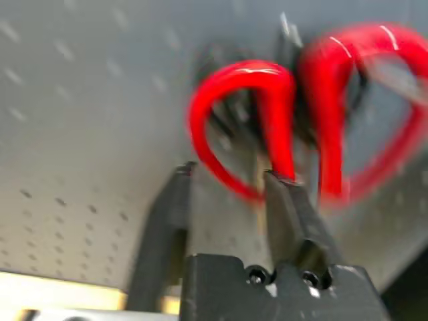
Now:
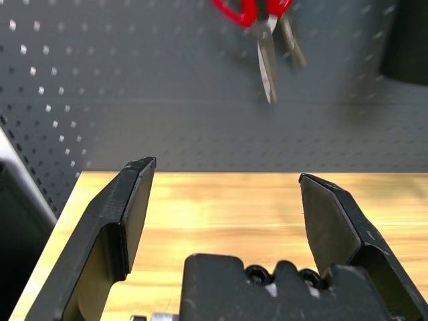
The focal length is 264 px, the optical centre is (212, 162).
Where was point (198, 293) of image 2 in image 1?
on the gripper
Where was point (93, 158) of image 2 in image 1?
out of view
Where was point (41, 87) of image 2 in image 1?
out of view
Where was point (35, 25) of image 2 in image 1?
out of view
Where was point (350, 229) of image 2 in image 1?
on the gripper
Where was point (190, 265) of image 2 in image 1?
on the gripper
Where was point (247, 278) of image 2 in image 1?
on the gripper
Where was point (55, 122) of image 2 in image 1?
out of view
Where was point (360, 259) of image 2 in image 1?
on the gripper
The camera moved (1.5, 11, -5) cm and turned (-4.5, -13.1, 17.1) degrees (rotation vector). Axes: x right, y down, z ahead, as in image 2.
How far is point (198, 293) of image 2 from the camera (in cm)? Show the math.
Same point in image 1: it moves with the camera, so can't triangulate
Estimated depth ≈ 5.7 cm
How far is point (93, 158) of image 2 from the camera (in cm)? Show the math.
Same point in image 1: out of view, so can't triangulate
Estimated depth ≈ 32.2 cm
